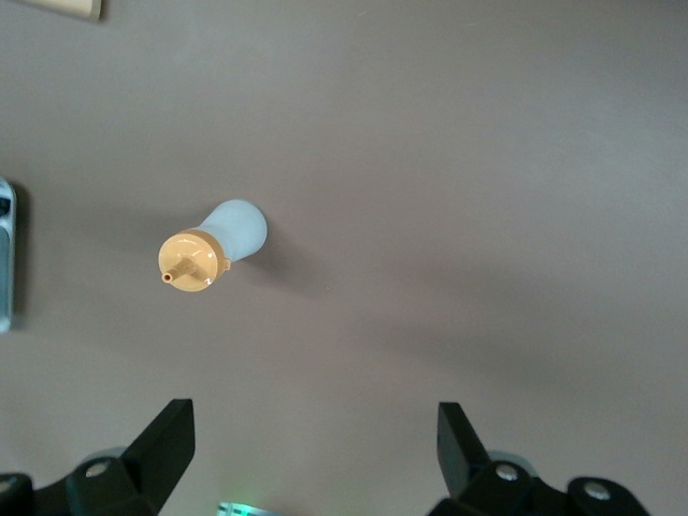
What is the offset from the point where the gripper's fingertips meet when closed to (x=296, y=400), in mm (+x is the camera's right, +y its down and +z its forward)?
(-58, 134, 408)

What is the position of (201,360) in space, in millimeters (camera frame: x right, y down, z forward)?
(-196, 137, 562)

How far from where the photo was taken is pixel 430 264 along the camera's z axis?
0.51 metres

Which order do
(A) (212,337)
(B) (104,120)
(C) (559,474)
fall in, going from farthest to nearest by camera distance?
(C) (559,474) > (A) (212,337) > (B) (104,120)

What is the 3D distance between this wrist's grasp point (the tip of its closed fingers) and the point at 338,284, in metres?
0.36

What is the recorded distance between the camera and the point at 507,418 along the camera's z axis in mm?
566

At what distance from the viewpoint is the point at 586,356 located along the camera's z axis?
0.54m

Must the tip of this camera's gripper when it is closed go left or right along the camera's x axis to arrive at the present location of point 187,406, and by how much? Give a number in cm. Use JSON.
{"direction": "left", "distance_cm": 4.4}

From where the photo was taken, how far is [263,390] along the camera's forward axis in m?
0.57

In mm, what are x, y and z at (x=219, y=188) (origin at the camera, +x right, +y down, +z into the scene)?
(-152, -85, 498)

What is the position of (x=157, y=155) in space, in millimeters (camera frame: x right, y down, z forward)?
(-224, -124, 490)

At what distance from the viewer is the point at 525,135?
0.47m

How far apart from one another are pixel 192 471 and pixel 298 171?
469 millimetres

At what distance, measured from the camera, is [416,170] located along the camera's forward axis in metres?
0.48

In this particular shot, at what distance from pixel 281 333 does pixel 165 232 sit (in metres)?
0.19

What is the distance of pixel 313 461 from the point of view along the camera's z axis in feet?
1.96

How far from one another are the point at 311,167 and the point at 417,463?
1.437 ft

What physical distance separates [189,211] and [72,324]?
0.770 feet

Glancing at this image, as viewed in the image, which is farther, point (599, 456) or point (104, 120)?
point (599, 456)

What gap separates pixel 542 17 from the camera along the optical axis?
0.43m

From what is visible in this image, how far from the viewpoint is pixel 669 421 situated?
1.829 ft

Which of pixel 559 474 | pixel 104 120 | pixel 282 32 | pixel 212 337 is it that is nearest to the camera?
pixel 282 32

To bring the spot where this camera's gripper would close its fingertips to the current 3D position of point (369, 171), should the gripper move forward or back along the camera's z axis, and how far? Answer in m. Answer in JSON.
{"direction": "forward", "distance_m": 0.321}

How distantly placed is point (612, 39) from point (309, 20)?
323mm

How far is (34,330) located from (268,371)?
32.3 centimetres

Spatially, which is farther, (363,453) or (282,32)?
(363,453)

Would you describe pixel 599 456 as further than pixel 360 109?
Yes
